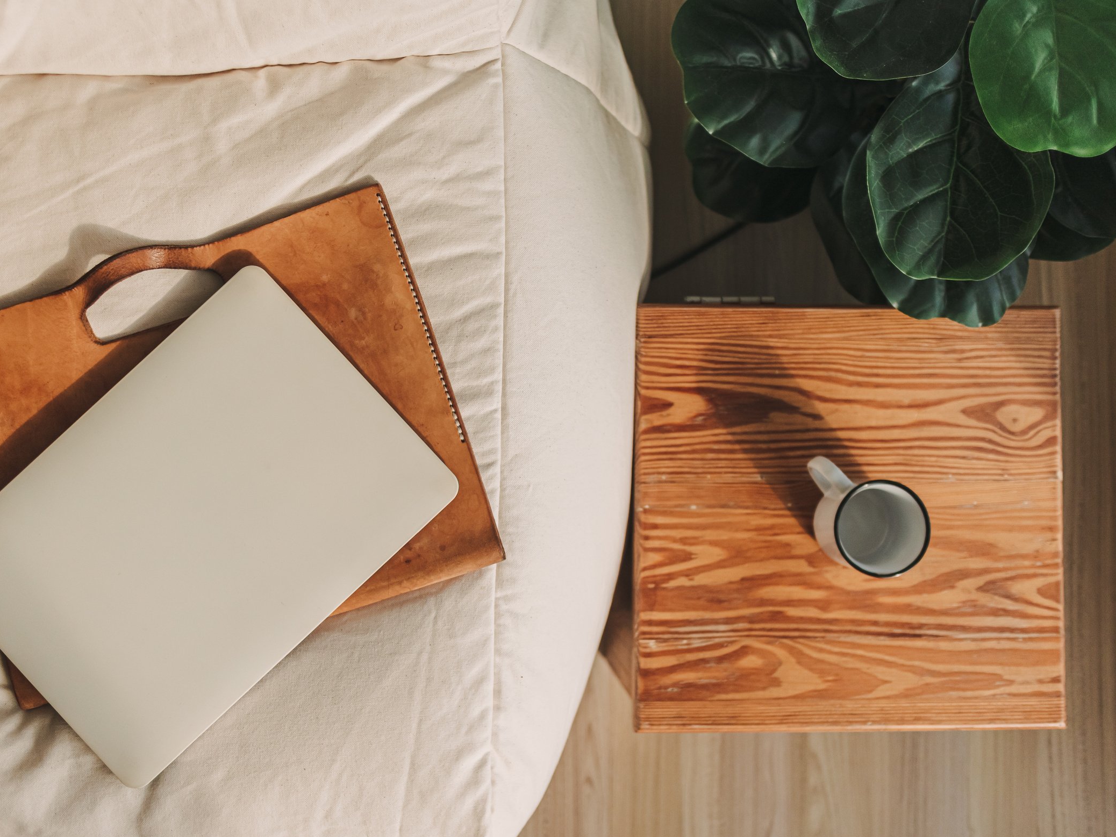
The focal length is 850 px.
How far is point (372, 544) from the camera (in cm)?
60.8
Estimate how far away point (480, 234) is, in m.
0.650
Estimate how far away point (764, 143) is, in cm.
62.1
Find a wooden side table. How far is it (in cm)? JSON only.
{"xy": [761, 499], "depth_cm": 69.2}
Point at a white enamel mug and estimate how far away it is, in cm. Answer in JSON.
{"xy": [868, 522], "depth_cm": 67.4}
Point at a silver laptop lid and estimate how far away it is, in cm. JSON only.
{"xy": [193, 526], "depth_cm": 60.1}
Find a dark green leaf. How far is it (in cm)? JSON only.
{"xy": [952, 181], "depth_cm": 54.1}
